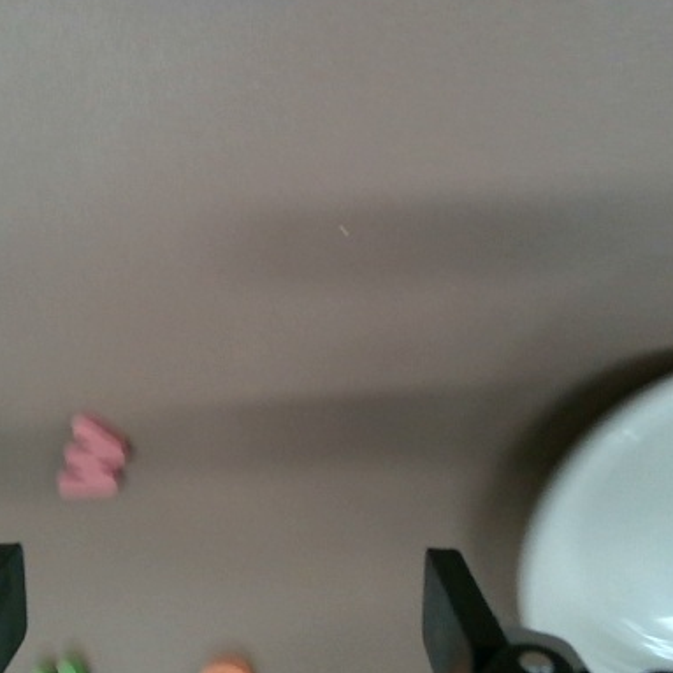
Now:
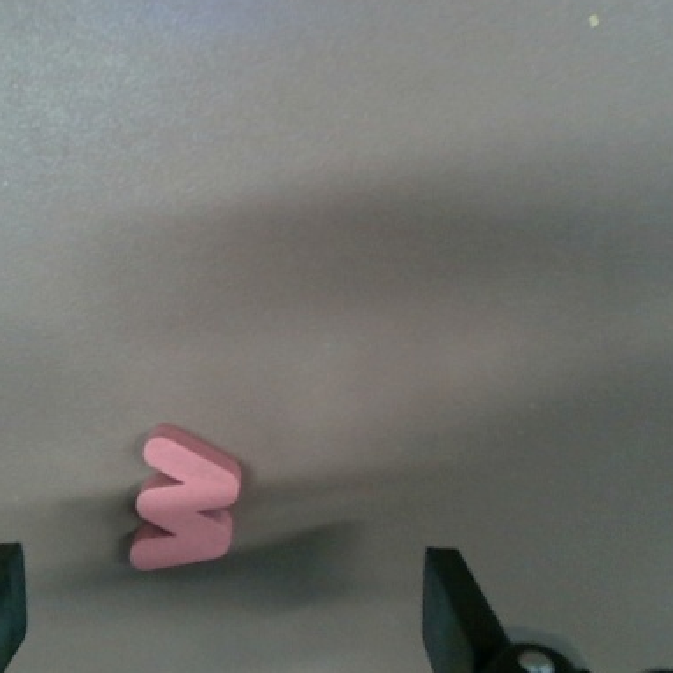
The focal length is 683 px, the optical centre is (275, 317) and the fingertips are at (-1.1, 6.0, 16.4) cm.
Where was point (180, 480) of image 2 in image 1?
[90, 448]
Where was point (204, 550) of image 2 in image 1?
[102, 493]
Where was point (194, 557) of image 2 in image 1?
[96, 496]
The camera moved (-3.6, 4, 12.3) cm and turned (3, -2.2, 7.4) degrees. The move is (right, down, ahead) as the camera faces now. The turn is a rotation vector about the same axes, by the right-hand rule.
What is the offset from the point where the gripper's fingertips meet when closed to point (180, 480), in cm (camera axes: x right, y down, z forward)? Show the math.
Same point in image 1: (90, 448)
Lens distortion: too large to triangulate
Depth ≈ 16.9 cm
Right of the camera = (x - centre x) · depth / focal length = (180 - 275) · 16.9 / 683 = -2.4 cm
Down from the camera = (y - centre y) · depth / focal length = (480 - 317) · 16.9 / 683 = 4.0 cm
Offset = (right, down, depth) - fingertips = (-2.4, 4.0, 16.9) - (-1.1, 6.0, 16.4) = (-1.3, -2.0, 0.5) cm
Is that point where the fingertips would close? no
